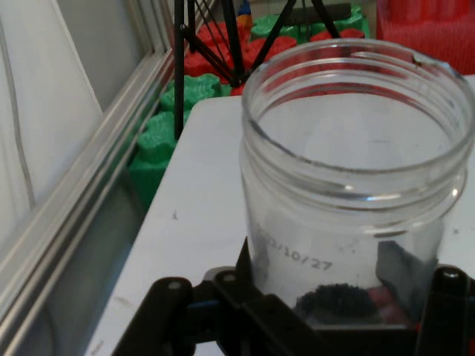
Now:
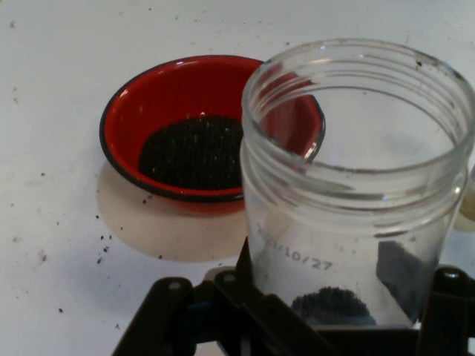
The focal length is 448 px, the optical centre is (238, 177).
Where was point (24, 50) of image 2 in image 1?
[192, 248]
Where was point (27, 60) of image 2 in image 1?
[198, 261]
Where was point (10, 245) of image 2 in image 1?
out of view
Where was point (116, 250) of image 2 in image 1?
out of view
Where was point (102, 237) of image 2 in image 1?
out of view
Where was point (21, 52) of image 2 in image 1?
[190, 250]
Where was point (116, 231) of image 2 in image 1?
out of view
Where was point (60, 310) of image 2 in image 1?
out of view
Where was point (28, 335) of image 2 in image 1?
out of view
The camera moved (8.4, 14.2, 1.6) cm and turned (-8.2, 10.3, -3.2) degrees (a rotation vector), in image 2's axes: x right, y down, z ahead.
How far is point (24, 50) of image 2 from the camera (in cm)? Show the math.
Match in image 1: (192, 248)
Lens distortion: small
Corrected for the turn = (192, 248) rotated by (8.2, -10.3, 3.2) degrees = (107, 180)
Shift in y = 180 - 50 = 130 px
Pixels from centre = 180 - 177 = 3 px
Depth = (focal length * move down - pixels from centre * move ahead) / shift = (448 * 14.2 - 3 * 1.6) / 130 = (6361.6 - 4.8) / 130 = 6356.8 / 130 = 48.9 cm
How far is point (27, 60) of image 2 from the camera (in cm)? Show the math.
Match in image 1: (198, 261)
Lens distortion: small
Corrected for the turn = (198, 261) rotated by (8.2, -10.3, 3.2) degrees = (113, 193)
Shift in y = 193 - 60 = 133 px
Pixels from centre = 193 - 177 = 16 px
Depth = (focal length * move down - pixels from centre * move ahead) / shift = (448 * 14.2 - 16 * 1.6) / 133 = (6361.6 - 25.6) / 133 = 6336 / 133 = 47.6 cm
